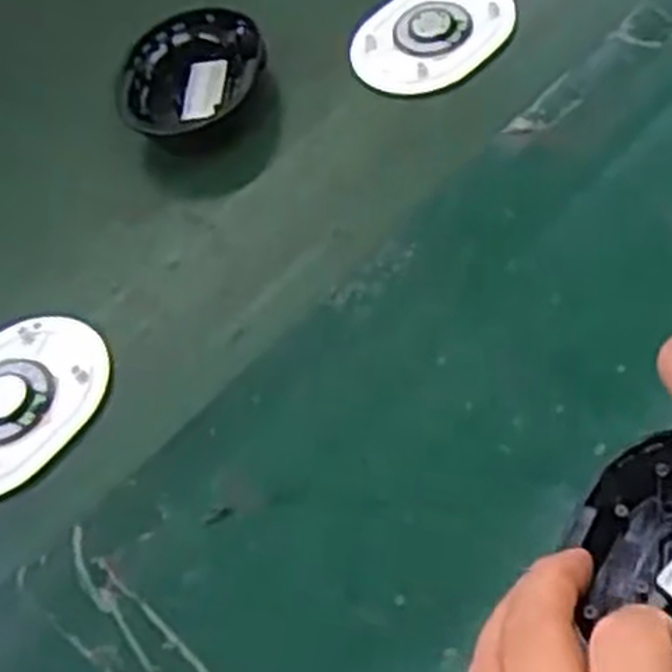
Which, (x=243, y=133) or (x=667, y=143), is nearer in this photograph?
(x=667, y=143)

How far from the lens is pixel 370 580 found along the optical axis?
36.4cm

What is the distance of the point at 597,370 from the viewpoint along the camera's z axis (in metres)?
0.389

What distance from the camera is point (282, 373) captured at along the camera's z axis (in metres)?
0.420

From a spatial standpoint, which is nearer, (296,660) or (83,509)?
(296,660)

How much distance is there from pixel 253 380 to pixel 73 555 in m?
0.094

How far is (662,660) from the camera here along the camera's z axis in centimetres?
26.6

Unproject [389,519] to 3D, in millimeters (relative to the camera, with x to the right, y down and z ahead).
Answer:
(19, 65, 374)

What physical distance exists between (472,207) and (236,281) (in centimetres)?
10.8

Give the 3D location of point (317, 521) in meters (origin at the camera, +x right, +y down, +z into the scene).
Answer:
(-0.006, 0.067, 0.380)

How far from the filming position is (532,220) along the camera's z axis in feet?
1.412

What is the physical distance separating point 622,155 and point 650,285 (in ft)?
0.225

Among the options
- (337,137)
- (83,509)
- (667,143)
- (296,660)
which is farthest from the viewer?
(337,137)

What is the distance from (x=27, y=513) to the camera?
1.353 ft

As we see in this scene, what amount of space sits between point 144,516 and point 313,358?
0.292 feet

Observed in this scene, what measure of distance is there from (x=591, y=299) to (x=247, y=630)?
180 millimetres

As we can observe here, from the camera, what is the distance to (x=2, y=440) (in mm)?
434

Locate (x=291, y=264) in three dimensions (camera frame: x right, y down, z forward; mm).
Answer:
(-19, -31, 451)

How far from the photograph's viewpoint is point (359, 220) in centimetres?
45.4

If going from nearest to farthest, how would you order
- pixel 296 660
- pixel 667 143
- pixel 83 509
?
pixel 296 660 < pixel 83 509 < pixel 667 143

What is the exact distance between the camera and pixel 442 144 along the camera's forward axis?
0.470m

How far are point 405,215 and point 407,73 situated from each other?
10.0 cm

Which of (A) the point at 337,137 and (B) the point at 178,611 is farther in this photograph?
(A) the point at 337,137
